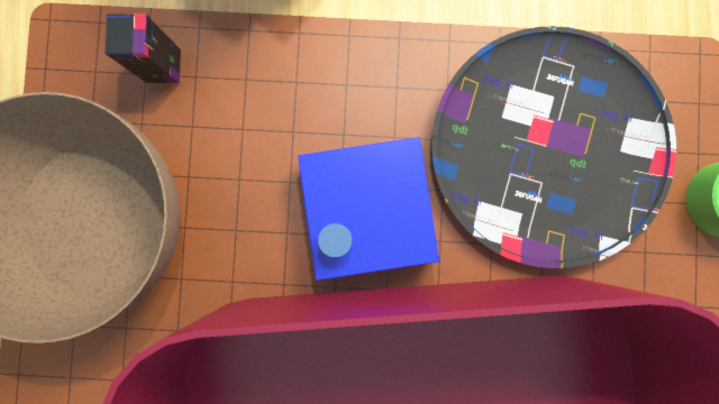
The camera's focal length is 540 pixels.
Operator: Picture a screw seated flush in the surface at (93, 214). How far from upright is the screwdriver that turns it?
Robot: 0 degrees
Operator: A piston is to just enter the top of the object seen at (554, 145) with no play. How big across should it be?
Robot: 5.4 in
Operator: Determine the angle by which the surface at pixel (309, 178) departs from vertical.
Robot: 90 degrees
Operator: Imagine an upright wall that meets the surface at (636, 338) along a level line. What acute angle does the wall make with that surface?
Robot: 0 degrees
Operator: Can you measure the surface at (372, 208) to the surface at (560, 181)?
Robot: 4.7 in
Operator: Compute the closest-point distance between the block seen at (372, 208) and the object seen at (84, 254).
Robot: 2.7 in
